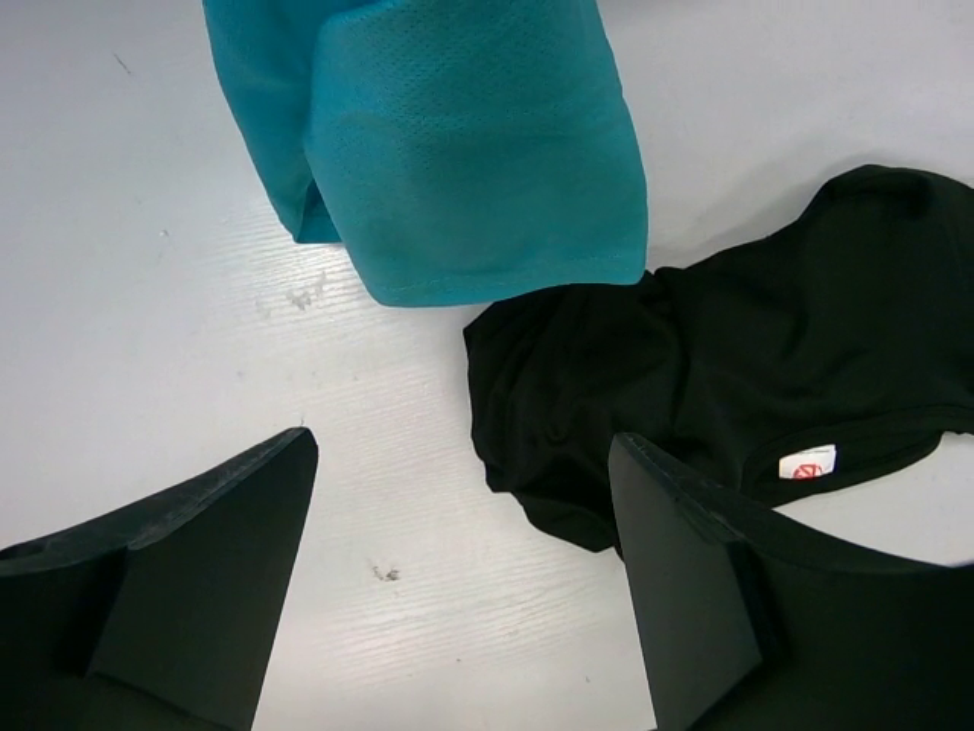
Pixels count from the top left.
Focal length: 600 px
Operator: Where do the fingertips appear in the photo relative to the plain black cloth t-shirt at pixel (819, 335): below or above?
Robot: below
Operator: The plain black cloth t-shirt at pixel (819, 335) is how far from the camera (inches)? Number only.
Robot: 12.8
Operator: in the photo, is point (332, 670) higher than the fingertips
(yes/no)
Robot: no
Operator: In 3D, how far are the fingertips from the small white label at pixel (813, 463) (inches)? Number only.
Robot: 10.8
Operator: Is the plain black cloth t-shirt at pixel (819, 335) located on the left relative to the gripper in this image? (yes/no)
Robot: no
